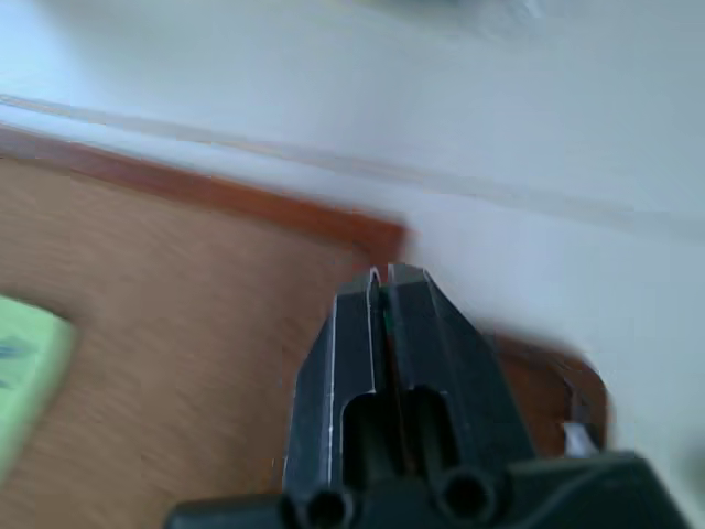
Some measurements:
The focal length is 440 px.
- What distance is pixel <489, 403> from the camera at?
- around 0.062 m
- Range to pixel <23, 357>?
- around 0.170 m
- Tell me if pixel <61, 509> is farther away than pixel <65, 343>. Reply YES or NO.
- NO
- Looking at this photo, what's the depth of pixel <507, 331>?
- around 0.174 m
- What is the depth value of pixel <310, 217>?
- around 0.199 m
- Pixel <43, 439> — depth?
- around 0.157 m
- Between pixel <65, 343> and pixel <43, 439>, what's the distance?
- around 0.036 m
